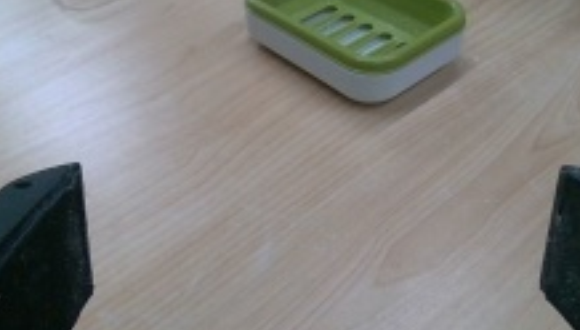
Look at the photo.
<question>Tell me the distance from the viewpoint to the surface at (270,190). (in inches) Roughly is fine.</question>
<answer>About 12 in from the camera.</answer>
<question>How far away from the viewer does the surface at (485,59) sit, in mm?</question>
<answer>It's roughly 384 mm from the lens.</answer>
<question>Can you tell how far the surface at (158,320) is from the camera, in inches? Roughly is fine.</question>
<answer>10 in, roughly.</answer>
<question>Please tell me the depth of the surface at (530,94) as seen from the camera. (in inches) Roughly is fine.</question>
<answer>Depth: 14 in.</answer>
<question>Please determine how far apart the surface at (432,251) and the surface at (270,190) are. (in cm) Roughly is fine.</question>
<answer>Estimated: 9 cm.</answer>
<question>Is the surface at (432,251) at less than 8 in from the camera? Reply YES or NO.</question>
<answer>NO</answer>
